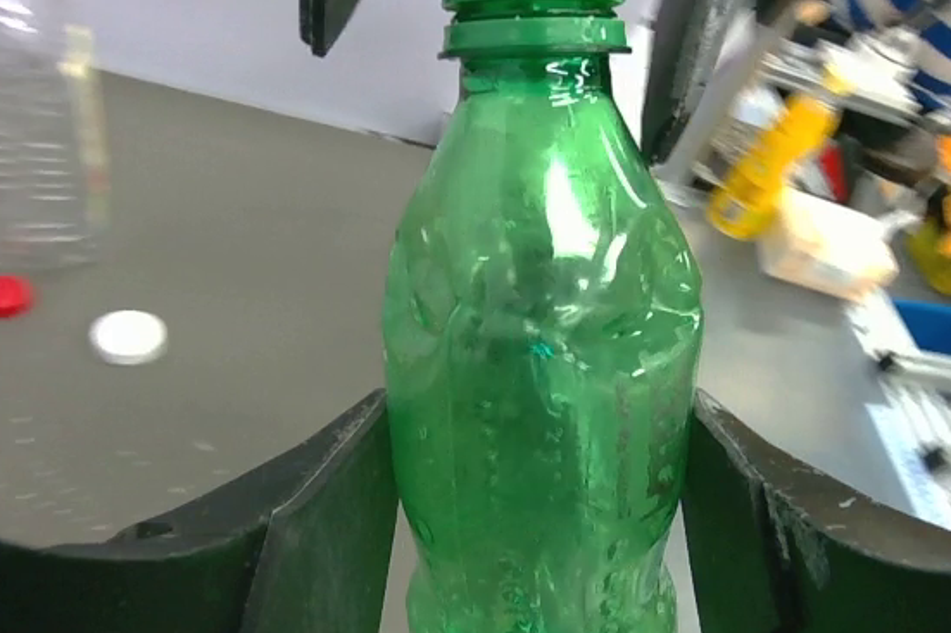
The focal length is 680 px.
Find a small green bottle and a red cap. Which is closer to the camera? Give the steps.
Small green bottle: at (542, 404), depth ≈ 10.9 cm
Red cap: at (0, 294), depth ≈ 45.5 cm
Comparison: 10.9 < 45.5
Answer: small green bottle
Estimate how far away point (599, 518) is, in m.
0.12
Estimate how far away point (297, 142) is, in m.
0.68
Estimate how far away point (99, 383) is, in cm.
45.2
